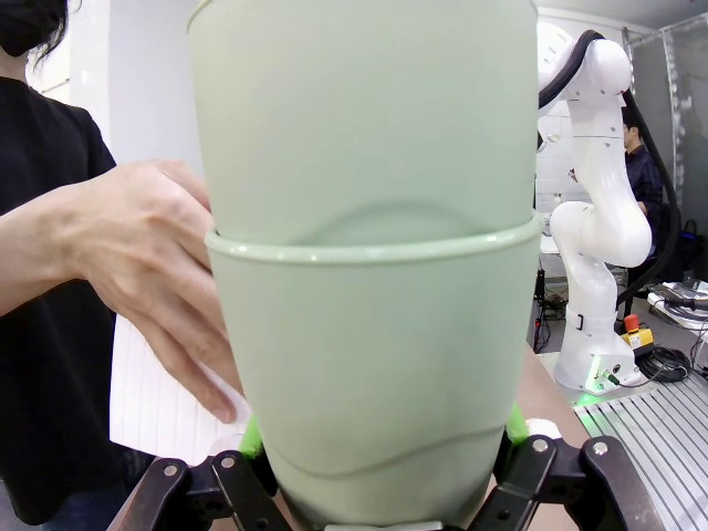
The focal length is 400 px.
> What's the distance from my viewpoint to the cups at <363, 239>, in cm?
6.6 cm
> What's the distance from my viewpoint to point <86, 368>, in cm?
48.3 cm
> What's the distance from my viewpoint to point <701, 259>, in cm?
242.8 cm
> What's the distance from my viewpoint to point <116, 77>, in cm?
150.6 cm
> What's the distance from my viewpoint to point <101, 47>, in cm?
139.5 cm
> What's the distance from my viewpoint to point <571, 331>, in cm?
77.4 cm
